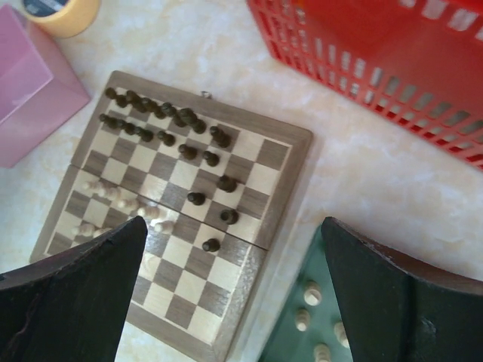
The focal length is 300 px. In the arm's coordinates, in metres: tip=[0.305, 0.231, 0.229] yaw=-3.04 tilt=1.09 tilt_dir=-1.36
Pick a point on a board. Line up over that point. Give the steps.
Board: pixel (192, 292)
Where the gripper would land: (270, 235)
Offset right in the image ≈ -0.091 m
Offset up in the image ≈ -0.064 m
Image right, in the arm's axes = (cos(yaw), sin(yaw)) = (cos(-3.04), sin(-3.04)) = (-0.995, -0.101)
Image up, in the arm's axes = (-sin(yaw), cos(yaw)) = (0.101, -0.995)
Move = offset right × image right + offset up × image up = -0.091 × (-0.995, -0.101) + (-0.064) × (0.101, -0.995) = (0.084, 0.073) m
Target = tip + move = (0.305, 0.231) + (0.084, 0.073) = (0.389, 0.304) m
Distance to move = √(0.084² + 0.073²) = 0.111 m
Lined up before the move (within 0.02 m)? 0.111 ≥ 0.02, so no
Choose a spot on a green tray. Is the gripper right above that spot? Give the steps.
Green tray: pixel (289, 345)
Where the gripper would land: (270, 235)
Offset right in the image ≈ 0.018 m
Offset up in the image ≈ -0.121 m
Image right, in the arm's axes = (cos(yaw), sin(yaw)) = (cos(-3.04), sin(-3.04)) = (-0.995, -0.101)
Image up, in the arm's axes = (-sin(yaw), cos(yaw)) = (0.101, -0.995)
Move = offset right × image right + offset up × image up = 0.018 × (-0.995, -0.101) + (-0.121) × (0.101, -0.995) = (-0.030, 0.119) m
Target = tip + move = (0.305, 0.231) + (-0.030, 0.119) = (0.275, 0.350) m
Distance to move = √((-0.030)² + 0.119²) = 0.123 m
Lined up (within 0.02 m)? 0.123 ≥ 0.02, so no
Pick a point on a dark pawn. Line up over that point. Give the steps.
Dark pawn: pixel (197, 199)
Where the gripper would land: (270, 235)
Offset right in the image ≈ -0.082 m
Offset up in the image ≈ 0.041 m
Image right, in the arm's axes = (cos(yaw), sin(yaw)) = (cos(-3.04), sin(-3.04)) = (-0.995, -0.101)
Image up, in the arm's axes = (-sin(yaw), cos(yaw)) = (0.101, -0.995)
Move = offset right × image right + offset up × image up = -0.082 × (-0.995, -0.101) + 0.041 × (0.101, -0.995) = (0.086, -0.033) m
Target = tip + move = (0.305, 0.231) + (0.086, -0.033) = (0.391, 0.198) m
Distance to move = √(0.086² + (-0.033)²) = 0.092 m
Lined up before the move (within 0.02 m)? 0.092 ≥ 0.02, so no
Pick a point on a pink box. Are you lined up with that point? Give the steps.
Pink box: pixel (42, 93)
Where the gripper would land: (270, 235)
Offset right in the image ≈ -0.283 m
Offset up in the image ≈ 0.176 m
Image right, in the arm's axes = (cos(yaw), sin(yaw)) = (cos(-3.04), sin(-3.04)) = (-0.995, -0.101)
Image up, in the arm's axes = (-sin(yaw), cos(yaw)) = (0.101, -0.995)
Move = offset right × image right + offset up × image up = -0.283 × (-0.995, -0.101) + 0.176 × (0.101, -0.995) = (0.299, -0.147) m
Target = tip + move = (0.305, 0.231) + (0.299, -0.147) = (0.604, 0.084) m
Distance to move = √(0.299² + (-0.147)²) = 0.333 m
Lined up (within 0.02 m)? 0.333 ≥ 0.02, so no
